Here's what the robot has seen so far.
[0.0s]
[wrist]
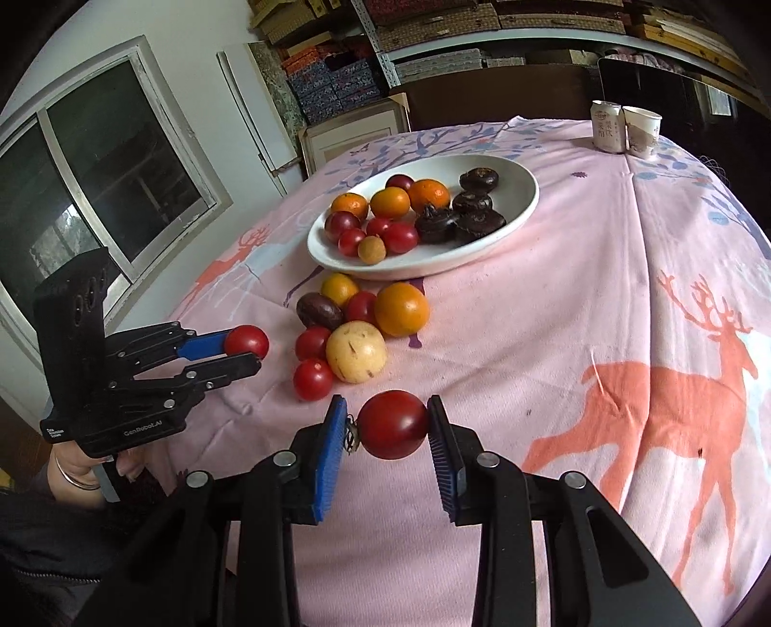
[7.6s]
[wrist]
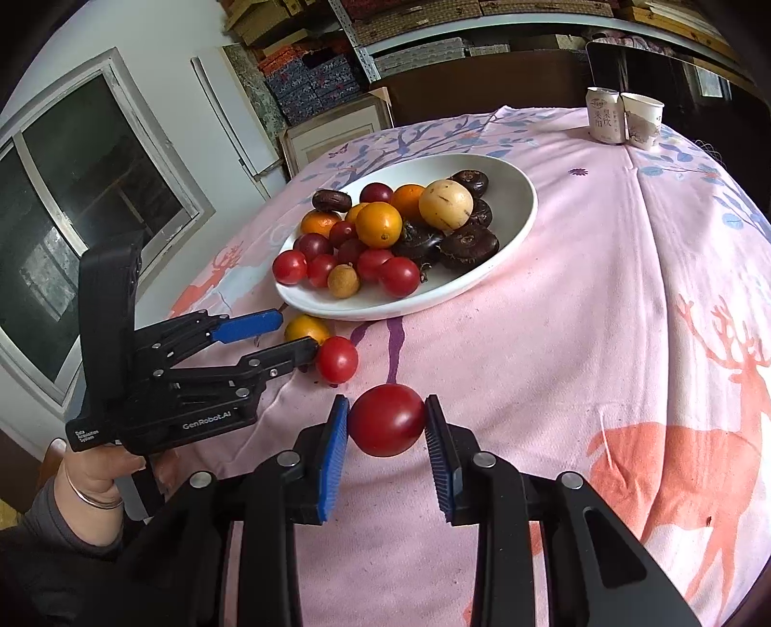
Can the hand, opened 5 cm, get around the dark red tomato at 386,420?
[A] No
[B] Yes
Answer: B
